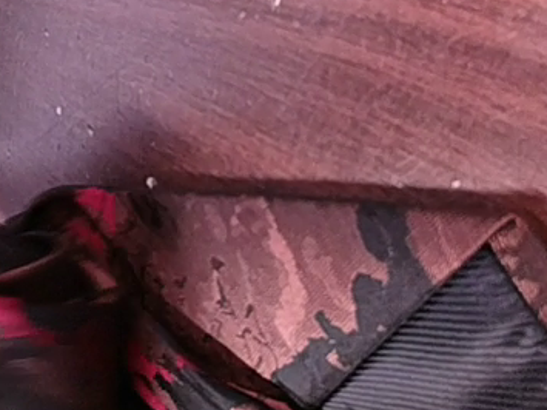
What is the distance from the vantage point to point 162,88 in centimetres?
11.4

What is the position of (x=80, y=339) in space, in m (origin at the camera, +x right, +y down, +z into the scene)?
(-0.039, 0.028, 0.100)

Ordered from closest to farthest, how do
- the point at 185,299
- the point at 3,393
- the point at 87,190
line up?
the point at 3,393 → the point at 185,299 → the point at 87,190

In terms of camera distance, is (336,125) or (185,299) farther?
(185,299)

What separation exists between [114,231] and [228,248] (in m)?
0.04

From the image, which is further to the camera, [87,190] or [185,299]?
[87,190]

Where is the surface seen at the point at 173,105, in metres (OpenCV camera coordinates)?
(-0.022, -0.022, 0.112)

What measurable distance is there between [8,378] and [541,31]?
108 mm

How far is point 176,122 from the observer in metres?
0.11

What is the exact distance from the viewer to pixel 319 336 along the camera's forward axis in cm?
8.8

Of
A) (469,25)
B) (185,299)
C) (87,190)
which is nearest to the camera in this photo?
(469,25)

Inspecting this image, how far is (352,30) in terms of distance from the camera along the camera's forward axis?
7.9cm

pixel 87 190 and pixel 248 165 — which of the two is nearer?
pixel 248 165

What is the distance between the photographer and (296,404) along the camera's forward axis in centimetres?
9.4

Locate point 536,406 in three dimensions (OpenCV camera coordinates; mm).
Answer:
(36, 28, 62)

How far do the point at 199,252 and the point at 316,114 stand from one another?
0.04 m

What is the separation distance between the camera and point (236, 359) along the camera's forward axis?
0.10 m

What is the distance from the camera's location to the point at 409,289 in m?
0.07

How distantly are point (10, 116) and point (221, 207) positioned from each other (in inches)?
5.11

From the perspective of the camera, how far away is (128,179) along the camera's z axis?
0.421 feet

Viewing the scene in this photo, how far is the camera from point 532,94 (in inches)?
2.43

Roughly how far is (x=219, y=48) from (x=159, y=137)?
0.03 m
